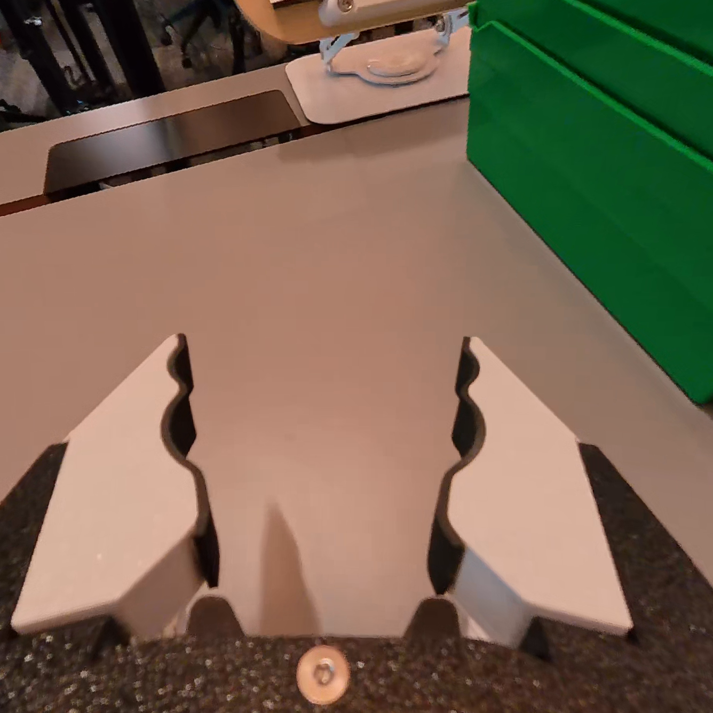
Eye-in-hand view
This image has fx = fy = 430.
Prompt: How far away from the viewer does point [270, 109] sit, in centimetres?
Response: 46.5 centimetres

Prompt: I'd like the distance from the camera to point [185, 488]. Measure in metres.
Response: 0.075 metres

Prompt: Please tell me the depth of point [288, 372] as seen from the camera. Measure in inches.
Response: 10.2 inches

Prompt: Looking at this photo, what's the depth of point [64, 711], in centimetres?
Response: 4.3 centimetres

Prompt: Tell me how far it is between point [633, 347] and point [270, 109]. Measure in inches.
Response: 16.2 inches

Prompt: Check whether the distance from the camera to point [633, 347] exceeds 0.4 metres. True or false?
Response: false

